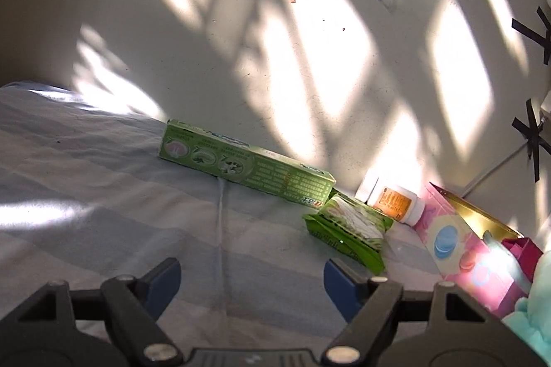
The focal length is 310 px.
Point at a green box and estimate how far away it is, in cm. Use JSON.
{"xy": [197, 148], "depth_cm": 32.2}
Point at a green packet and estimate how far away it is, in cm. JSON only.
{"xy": [345, 223], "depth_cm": 29.3}
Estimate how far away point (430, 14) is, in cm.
34.0
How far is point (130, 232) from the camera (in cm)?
20.7
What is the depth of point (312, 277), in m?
0.241
